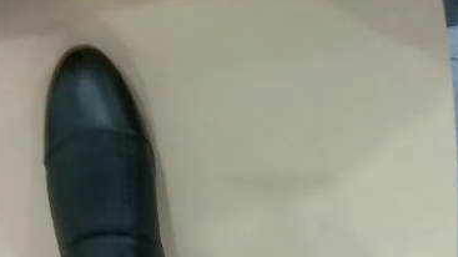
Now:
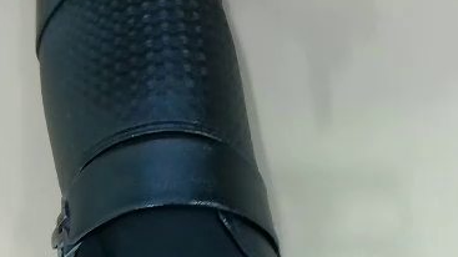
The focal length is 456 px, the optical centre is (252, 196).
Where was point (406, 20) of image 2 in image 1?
[263, 152]
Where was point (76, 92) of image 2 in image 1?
[70, 199]
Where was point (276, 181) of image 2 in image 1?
[179, 242]
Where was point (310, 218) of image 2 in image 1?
out of view
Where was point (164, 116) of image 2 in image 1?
[114, 222]
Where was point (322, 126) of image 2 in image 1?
[207, 213]
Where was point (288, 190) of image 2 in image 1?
[186, 248]
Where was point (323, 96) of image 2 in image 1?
[209, 196]
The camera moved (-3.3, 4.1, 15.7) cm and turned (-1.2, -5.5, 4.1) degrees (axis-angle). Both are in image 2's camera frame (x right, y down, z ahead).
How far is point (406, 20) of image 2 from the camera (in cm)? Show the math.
Match in image 1: (263, 152)
Lens distortion: too large to triangulate
Depth by eye ≈ 19.9 cm
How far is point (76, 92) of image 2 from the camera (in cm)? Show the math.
Match in image 1: (70, 199)
Lens distortion: too large to triangulate
Depth by eye ≈ 15.1 cm
